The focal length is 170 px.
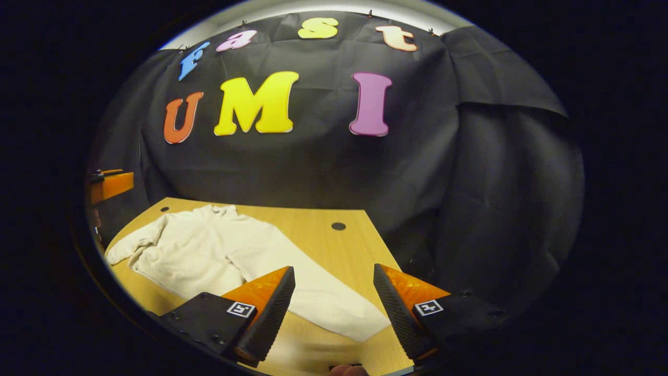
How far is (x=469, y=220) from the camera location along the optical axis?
44.8 centimetres

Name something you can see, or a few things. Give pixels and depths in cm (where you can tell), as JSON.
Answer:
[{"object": "shirt", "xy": [198, 256]}, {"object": "counter", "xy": [324, 245], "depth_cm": 48.0}]

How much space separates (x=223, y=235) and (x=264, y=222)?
6.37 inches

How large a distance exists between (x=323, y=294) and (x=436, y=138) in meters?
0.753

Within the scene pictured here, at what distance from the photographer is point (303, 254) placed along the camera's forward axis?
427mm

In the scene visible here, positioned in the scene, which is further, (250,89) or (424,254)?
(424,254)

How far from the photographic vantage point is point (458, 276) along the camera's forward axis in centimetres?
42.1

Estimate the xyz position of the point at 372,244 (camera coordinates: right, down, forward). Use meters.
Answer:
(0.119, 0.187, 0.495)

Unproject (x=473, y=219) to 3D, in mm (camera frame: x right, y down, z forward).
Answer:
(493, 107, 434)

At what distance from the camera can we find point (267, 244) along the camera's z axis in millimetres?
442

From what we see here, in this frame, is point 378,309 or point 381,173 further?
point 381,173

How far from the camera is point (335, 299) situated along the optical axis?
0.282 m

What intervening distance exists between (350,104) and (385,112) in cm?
14.4

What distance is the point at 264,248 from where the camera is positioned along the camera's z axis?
421mm

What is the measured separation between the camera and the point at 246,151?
590mm

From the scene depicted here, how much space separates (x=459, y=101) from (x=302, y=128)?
752 mm

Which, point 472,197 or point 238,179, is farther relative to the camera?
point 238,179

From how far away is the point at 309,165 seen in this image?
63.8 centimetres
